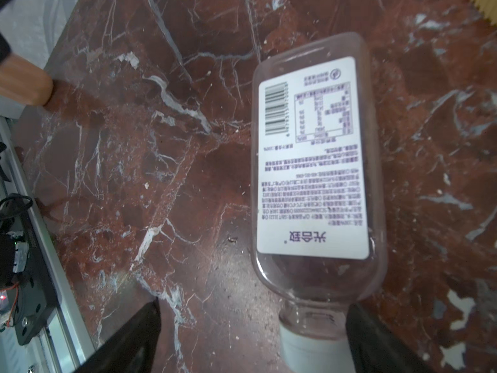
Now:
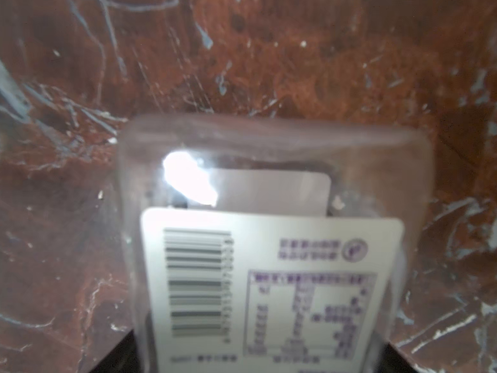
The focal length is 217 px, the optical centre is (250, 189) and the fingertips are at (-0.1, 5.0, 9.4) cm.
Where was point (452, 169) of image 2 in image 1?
[424, 80]
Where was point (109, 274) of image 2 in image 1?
[230, 200]
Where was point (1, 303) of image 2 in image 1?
[181, 228]
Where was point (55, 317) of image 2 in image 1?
[202, 234]
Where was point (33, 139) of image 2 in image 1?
[209, 140]
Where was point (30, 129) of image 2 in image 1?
[209, 136]
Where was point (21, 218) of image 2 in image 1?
[199, 176]
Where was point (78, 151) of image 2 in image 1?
[224, 139]
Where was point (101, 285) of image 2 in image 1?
[225, 209]
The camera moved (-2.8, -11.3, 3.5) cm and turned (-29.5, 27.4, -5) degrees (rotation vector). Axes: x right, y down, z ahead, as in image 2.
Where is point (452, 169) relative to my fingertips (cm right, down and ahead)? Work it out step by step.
Same point in image 1: (424, 80)
Lens distortion: small
Corrected for the turn = (424, 80) rotated by (29.5, -27.4, 5) degrees = (344, -41)
Shift in y = -41 - 169 = -210 px
Pixels from centre = -41 - 189 = -230 px
Depth = (focal length · move down - pixels from centre · move ahead) / shift = (217 · (-11.3) - (-230) · 3.5) / (-210) = (-2452.1 - (-805)) / (-210) = -1647.1 / (-210) = 7.8 cm
Right of the camera = (x - centre x) · depth / focal length = (452 - 250) · 7.8 / 217 = 7.3 cm
Down from the camera = (y - centre y) · depth / focal length = (169 - 189) · 7.8 / 217 = -0.7 cm
From the fingertips = (right, down, depth) - fingertips = (7.3, -0.7, 7.8) - (-0.1, 5.0, 9.4) = (7.4, -5.7, -1.6) cm
Between the fingers? no
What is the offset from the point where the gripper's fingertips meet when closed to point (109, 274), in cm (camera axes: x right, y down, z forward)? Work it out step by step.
Same point in image 1: (230, 200)
Lens distortion: small
Corrected for the turn = (230, 200) rotated by (29.5, -27.4, 5) degrees = (101, 59)
Shift in y = 59 - 274 = -215 px
Pixels from centre = 59 - 189 = -130 px
Depth = (focal length · move down - pixels from centre · move ahead) / shift = (217 · (-11.3) - (-130) · 3.5) / (-215) = (-2452.1 - (-455)) / (-215) = -1997.1 / (-215) = 9.3 cm
Right of the camera ≈ -6.0 cm
Down from the camera ≈ 3.4 cm
From the fingertips = (right, down, depth) - fingertips = (-6.0, 3.4, 9.3) - (-0.1, 5.0, 9.4) = (-5.9, -1.6, -0.1) cm
Between the fingers? no
